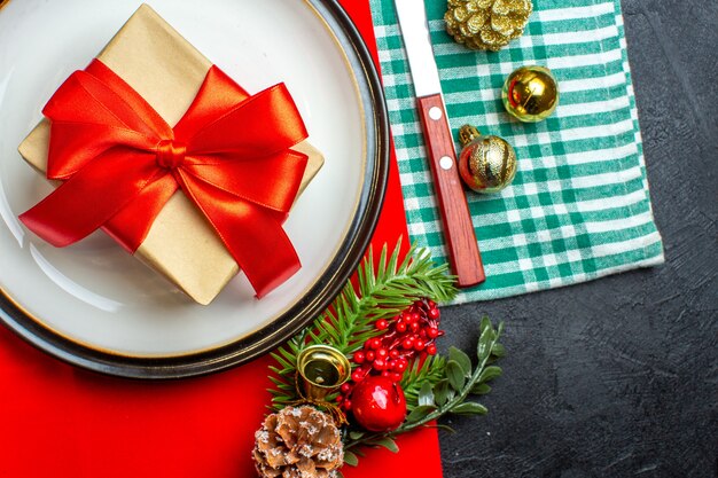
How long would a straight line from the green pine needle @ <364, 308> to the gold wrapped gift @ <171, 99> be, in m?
0.161m
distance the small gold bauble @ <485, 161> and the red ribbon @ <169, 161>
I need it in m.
0.189m
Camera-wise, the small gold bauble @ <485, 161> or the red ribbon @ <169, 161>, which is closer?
the red ribbon
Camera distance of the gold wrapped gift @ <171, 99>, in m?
0.554m
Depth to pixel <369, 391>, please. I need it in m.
0.606m
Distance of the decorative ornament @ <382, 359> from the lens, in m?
0.625m
